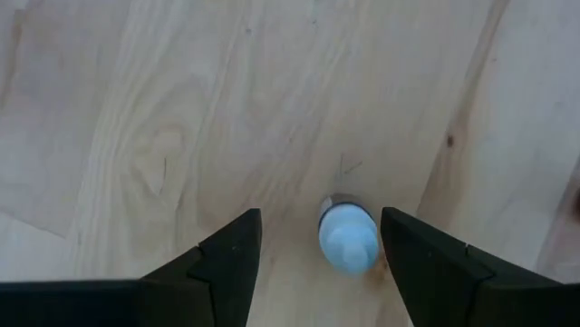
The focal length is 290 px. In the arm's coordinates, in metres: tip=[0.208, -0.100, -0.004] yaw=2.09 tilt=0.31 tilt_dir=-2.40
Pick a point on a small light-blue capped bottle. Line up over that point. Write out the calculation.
Small light-blue capped bottle: at (347, 236)
Going straight down, the gripper lands at: (319, 218)
Error right in the picture ≈ 0.008 m
Error up in the picture ≈ 0.001 m
Picture right, in the arm's axes = (cos(yaw), sin(yaw)) = (cos(2.09), sin(2.09)) = (-0.496, 0.868)
Picture up, in the arm's axes = (-sin(yaw), cos(yaw)) = (-0.868, -0.496)
Move = error right * picture right + error up * picture up = 0.008 * (-0.496, 0.868) + 0.001 * (-0.868, -0.496) = (-0.005, 0.006) m
Goal = tip + move = (0.208, -0.100) + (-0.005, 0.006) = (0.203, -0.094) m
Distance to move = sqrt((-0.005)^2 + 0.006^2) = 0.008 m
Lined up before the move (within 0.02 m)? 0.008 < 0.02, so yes
